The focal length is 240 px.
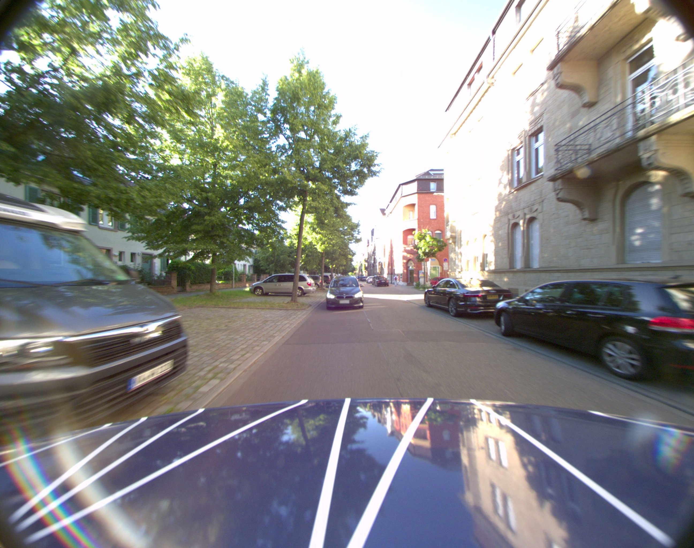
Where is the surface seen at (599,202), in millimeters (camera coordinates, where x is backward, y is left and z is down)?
(-7208, -7413, -2179)

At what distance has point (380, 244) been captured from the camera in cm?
5731

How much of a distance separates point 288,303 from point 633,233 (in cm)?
1435

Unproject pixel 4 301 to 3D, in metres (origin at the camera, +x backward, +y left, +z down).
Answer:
(-2.13, 3.01, 0.21)

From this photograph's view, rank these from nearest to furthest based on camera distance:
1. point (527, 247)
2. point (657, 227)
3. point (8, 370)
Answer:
point (8, 370) < point (657, 227) < point (527, 247)

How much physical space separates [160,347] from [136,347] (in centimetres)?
32

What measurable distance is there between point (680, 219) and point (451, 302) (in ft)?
18.7

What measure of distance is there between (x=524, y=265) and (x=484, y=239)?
171 inches

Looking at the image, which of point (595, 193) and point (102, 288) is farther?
point (595, 193)

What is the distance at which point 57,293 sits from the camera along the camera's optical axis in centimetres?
253

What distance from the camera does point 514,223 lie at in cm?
1097

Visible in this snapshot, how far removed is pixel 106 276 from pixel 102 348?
1768 mm

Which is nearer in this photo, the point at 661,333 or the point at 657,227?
the point at 661,333

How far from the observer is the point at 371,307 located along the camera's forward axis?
508 inches

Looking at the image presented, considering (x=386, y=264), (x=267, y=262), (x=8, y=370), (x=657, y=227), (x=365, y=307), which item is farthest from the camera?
(x=386, y=264)

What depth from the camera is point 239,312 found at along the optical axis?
10.8 meters

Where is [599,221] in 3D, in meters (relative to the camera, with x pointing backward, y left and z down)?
(-7.22, -7.43, -1.64)

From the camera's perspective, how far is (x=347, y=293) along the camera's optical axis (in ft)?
38.5

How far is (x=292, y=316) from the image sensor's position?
10190mm

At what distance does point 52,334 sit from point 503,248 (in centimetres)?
1410

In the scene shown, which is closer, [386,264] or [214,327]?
[214,327]

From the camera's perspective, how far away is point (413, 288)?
30.0 m

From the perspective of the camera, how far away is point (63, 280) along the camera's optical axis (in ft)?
8.77
